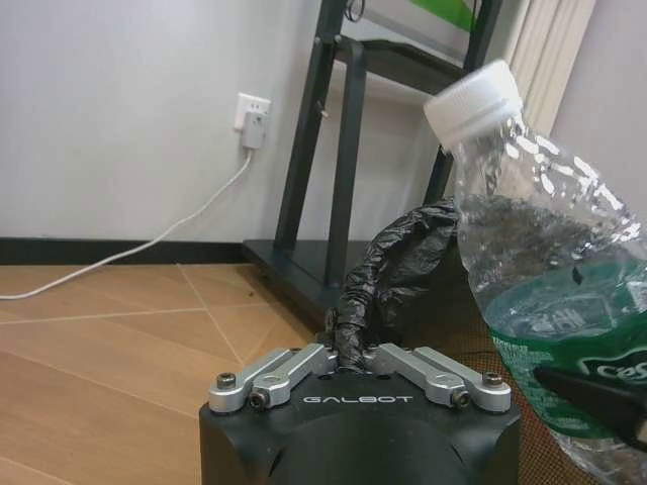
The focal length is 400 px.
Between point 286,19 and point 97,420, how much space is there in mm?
894

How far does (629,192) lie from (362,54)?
3.378ft

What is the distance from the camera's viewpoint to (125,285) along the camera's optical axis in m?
0.846

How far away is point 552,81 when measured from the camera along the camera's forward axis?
1316mm

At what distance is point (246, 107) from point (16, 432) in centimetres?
75.9

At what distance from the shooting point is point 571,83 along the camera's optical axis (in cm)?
138.1

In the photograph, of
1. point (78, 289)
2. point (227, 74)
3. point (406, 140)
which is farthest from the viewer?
point (406, 140)

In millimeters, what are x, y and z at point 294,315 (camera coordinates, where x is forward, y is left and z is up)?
(890, 68, -152)

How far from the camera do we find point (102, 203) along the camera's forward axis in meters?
0.869

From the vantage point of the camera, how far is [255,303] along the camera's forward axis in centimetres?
90.1

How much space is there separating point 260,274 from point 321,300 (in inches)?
12.82

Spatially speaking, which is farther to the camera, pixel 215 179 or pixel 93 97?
pixel 215 179

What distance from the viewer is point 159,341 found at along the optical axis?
692 mm

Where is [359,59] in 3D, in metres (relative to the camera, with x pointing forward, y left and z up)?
(0.788, -0.068, 0.374)

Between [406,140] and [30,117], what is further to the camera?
[406,140]

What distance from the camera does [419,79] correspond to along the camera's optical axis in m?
1.006

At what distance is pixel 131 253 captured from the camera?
0.901m

